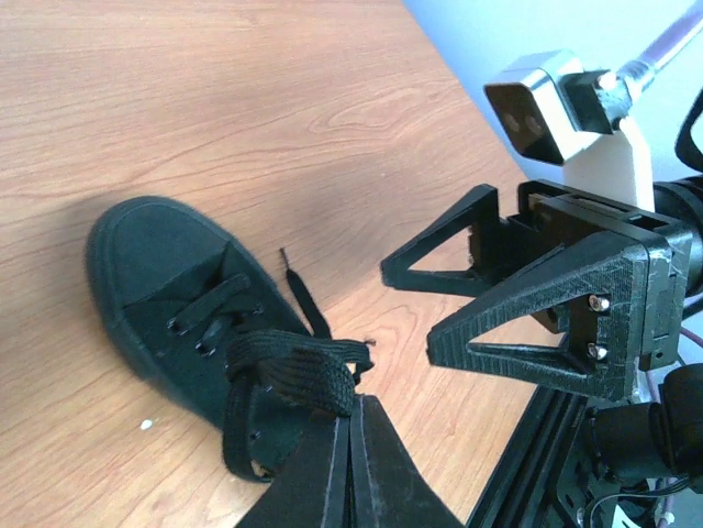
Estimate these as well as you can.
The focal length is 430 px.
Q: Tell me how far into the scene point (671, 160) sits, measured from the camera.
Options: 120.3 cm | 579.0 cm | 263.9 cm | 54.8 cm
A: 54.8 cm
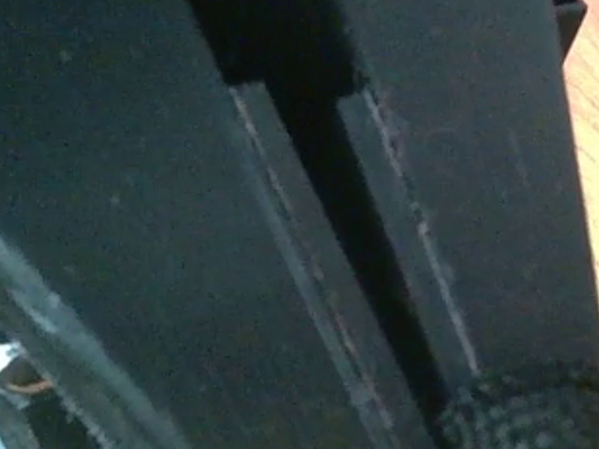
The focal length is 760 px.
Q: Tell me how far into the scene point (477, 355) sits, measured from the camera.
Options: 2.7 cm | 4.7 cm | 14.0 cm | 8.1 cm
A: 4.7 cm
